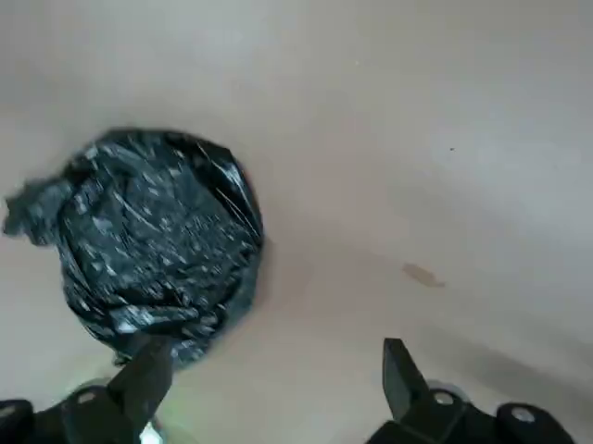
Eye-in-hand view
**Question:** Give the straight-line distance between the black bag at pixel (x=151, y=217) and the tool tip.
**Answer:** Approx. 44.6 centimetres.

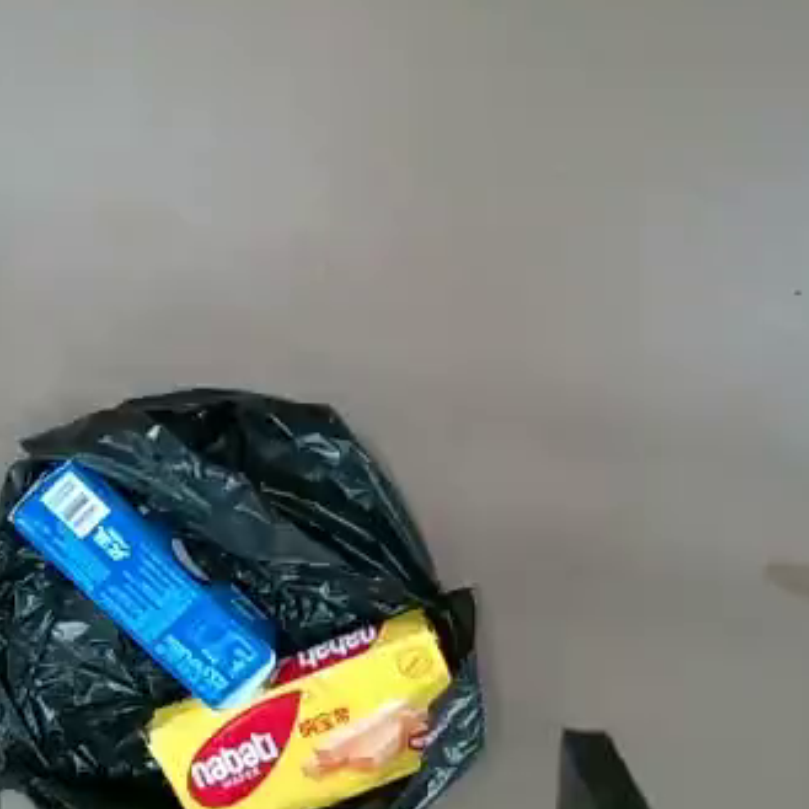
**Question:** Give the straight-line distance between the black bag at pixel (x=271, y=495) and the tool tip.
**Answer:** Approx. 44.0 centimetres.

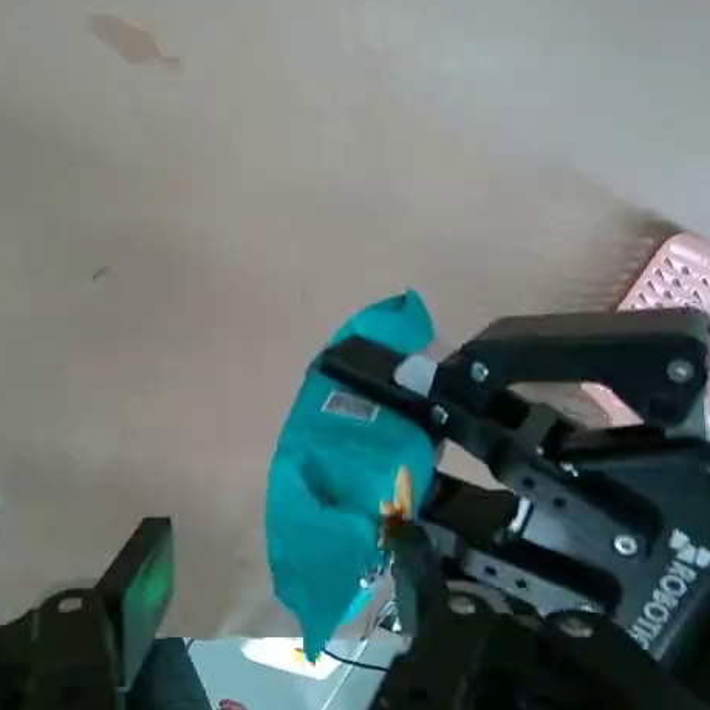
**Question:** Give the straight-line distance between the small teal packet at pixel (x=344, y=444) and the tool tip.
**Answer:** Approx. 3.5 centimetres.

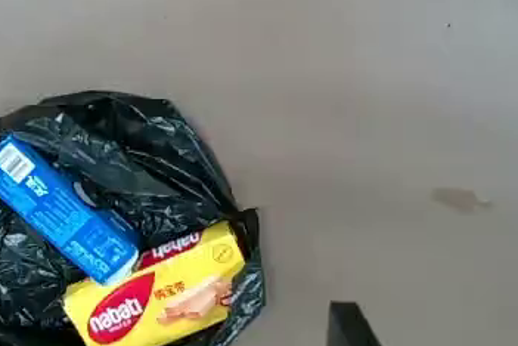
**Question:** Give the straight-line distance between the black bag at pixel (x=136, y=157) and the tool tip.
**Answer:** Approx. 44.4 centimetres.

